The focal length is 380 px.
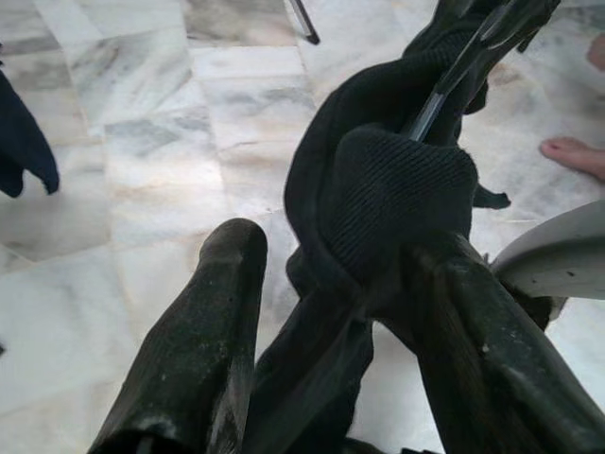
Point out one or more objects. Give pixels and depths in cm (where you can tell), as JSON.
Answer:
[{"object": "cloth", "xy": [398, 188], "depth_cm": 9.8}, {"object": "dark hanger", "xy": [443, 84]}]

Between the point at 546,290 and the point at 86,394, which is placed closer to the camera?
the point at 546,290

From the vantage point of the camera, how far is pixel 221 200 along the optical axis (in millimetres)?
870

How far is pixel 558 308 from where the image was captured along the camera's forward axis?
406mm

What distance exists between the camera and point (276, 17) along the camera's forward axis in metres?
1.103

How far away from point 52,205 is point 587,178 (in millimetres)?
1267

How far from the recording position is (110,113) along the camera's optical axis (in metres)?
0.950

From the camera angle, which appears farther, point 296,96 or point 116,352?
point 296,96

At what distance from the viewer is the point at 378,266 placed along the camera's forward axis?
0.100m

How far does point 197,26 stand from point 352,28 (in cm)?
44.7

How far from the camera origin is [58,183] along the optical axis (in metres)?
0.777

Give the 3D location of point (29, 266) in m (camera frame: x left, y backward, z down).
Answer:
(0.594, -0.811, 0.080)

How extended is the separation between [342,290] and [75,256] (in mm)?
875

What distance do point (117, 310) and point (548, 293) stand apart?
75.0cm

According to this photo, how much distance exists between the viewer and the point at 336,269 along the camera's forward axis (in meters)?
0.106

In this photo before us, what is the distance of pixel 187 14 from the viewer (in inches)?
43.16

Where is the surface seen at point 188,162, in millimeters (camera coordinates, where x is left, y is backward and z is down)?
(277, -904, -160)

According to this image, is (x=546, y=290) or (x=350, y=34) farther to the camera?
(x=350, y=34)
